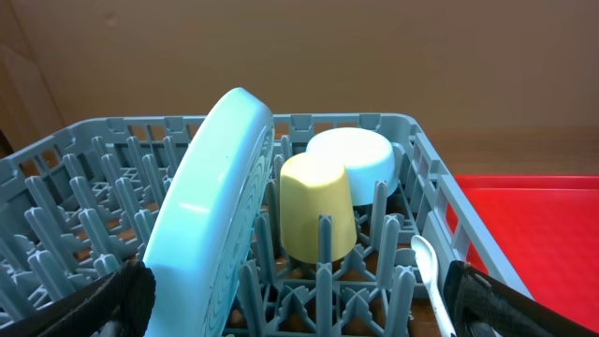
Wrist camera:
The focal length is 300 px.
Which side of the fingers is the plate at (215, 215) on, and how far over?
0.029 m left.
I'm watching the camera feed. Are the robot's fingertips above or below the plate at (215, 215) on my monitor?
Below.
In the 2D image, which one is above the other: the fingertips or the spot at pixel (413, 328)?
The fingertips.
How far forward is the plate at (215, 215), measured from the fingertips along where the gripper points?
0.020 m.
